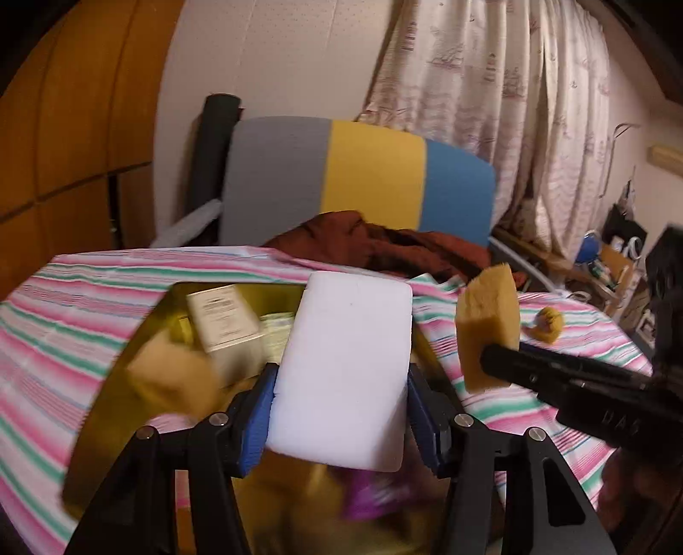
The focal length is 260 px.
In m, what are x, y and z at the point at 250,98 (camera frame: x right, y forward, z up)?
(-0.393, 0.864, 0.881)

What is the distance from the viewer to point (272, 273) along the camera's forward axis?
408mm

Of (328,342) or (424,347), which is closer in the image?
(328,342)

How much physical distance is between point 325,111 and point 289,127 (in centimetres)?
26.3

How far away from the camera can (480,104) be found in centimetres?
84.4

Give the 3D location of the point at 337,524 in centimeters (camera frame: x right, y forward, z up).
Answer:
(-0.1, 12.9, -15.3)

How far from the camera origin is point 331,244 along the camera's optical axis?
21.27 inches

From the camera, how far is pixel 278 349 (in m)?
0.23

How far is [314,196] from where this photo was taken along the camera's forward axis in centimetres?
87.8

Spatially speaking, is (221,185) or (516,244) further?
(516,244)

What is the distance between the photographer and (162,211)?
1.07 m

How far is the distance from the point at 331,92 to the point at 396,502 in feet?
4.22

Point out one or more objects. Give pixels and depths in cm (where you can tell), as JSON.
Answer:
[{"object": "yellow box", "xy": [111, 401]}, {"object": "flat white foam block", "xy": [343, 371], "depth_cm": 10.8}, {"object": "cream carton", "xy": [226, 320], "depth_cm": 22.0}]

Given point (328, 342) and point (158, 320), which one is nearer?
point (328, 342)

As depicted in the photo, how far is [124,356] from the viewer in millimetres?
161

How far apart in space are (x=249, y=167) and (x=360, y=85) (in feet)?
2.09

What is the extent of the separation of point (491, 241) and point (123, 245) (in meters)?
1.58

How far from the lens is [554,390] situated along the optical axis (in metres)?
0.09
